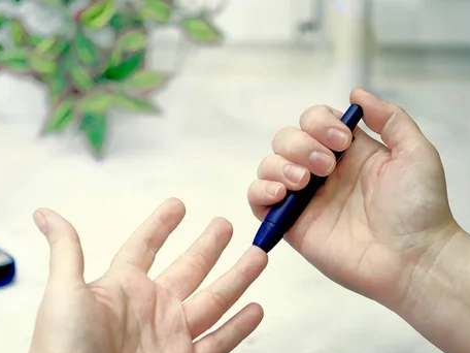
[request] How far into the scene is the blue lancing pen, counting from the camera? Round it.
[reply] 68 centimeters
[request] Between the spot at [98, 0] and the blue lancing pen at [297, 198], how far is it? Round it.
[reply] 38 centimeters
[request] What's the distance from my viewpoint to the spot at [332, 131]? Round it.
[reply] 68 centimeters
